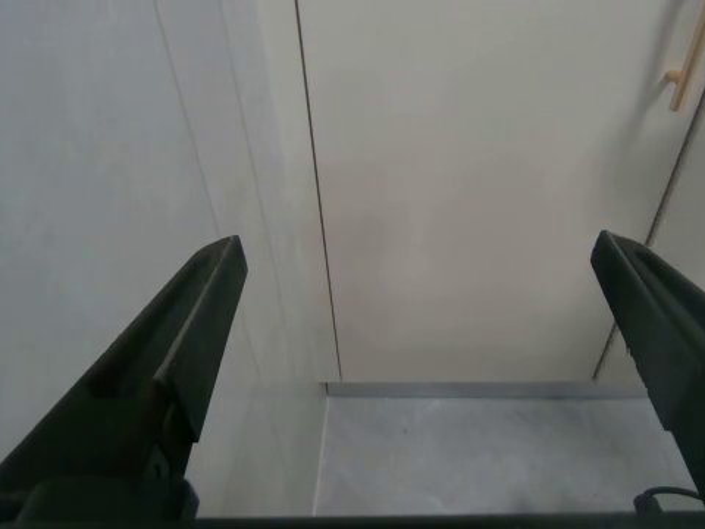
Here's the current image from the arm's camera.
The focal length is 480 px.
- If you measured from the camera, would the spot at (595,376) or the spot at (558,254) be closer?
= spot at (558,254)
- Camera-to-spot at (491,241) range, in cm? Roughly is fine. Number only.
= 54
- Looking at this photo, is the spot at (254,188) or the spot at (401,103) farther from where the picture was taken?
= spot at (401,103)
- In this picture, how far from the camera is the spot at (503,225), in cm? Roughly is fine. Number only.
= 53
- The spot at (287,422) is how far from the camera, in cm? Roughly is fine. Number only.
= 51
